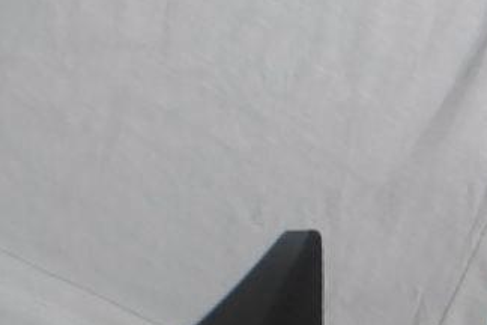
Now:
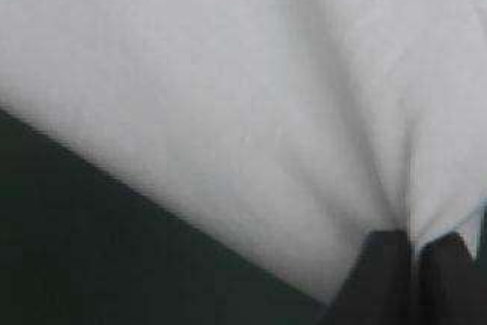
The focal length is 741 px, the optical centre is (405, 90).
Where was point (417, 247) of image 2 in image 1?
on the gripper
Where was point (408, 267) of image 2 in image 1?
on the gripper
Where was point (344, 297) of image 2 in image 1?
on the gripper
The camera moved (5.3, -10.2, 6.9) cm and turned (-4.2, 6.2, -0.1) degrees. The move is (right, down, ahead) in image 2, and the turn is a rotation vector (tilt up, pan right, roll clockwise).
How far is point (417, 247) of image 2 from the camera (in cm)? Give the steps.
Same point in image 1: it moves with the camera, so can't triangulate
Depth ≈ 11.2 cm
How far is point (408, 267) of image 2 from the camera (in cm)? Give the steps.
Same point in image 1: it moves with the camera, so can't triangulate
Depth ≈ 10.6 cm
